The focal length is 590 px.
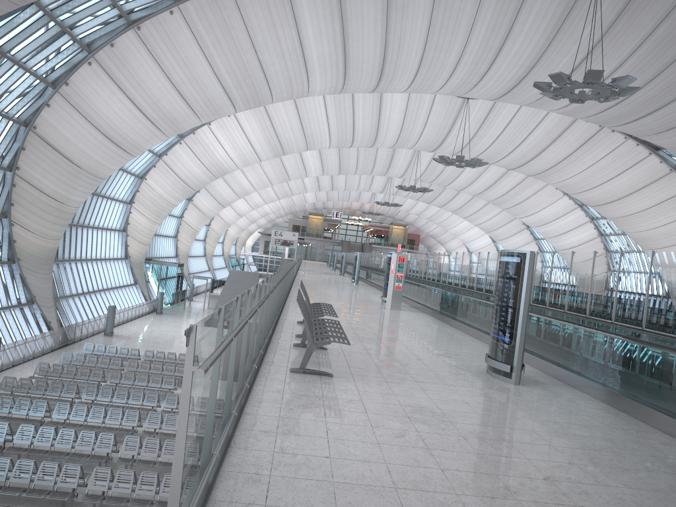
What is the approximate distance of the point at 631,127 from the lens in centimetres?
3475

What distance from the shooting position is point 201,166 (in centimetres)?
4716

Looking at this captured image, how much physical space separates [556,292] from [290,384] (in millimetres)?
8688

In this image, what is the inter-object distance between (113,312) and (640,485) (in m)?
35.2

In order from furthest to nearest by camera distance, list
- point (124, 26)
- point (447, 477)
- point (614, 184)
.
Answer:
point (614, 184) > point (124, 26) > point (447, 477)

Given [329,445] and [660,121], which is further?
[660,121]

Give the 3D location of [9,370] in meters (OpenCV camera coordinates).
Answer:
(-13.96, 4.95, 24.88)

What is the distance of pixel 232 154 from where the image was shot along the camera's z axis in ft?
156

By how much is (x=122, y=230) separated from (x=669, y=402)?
45.1 meters

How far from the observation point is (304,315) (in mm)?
7171

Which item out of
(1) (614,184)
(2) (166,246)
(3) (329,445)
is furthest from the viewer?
(2) (166,246)

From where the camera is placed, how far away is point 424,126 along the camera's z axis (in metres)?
46.8

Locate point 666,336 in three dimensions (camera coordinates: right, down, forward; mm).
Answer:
(4852, 1224, 8649)

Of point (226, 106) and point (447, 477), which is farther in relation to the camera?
point (226, 106)

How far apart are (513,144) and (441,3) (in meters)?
23.7

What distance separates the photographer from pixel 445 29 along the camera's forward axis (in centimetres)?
2748

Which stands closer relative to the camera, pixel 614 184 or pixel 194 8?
pixel 194 8

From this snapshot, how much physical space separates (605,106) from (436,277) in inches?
631

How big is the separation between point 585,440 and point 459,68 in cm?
2769

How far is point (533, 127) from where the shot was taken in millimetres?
45193

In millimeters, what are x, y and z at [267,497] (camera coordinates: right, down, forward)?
(-424, 1458, 3499)

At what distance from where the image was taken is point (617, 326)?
32.8 feet

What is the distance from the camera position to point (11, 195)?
28009mm
